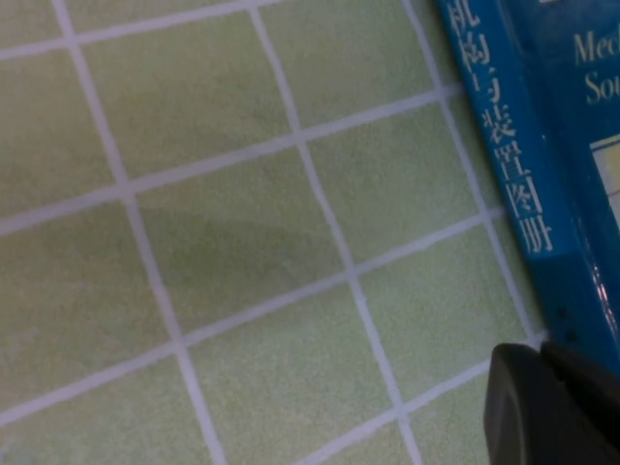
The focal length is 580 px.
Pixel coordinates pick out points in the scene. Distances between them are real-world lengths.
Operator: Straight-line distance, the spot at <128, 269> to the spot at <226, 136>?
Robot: Roughly 4.5 cm
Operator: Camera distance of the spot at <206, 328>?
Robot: Roughly 15.2 cm
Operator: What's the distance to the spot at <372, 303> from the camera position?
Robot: Roughly 16.8 cm
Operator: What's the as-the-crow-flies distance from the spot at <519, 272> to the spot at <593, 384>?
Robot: Roughly 9.8 cm
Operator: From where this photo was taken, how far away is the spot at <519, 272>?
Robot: Roughly 18.7 cm
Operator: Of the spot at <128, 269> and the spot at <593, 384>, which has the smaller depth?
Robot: The spot at <593, 384>
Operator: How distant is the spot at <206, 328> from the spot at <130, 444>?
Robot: Roughly 3.2 cm
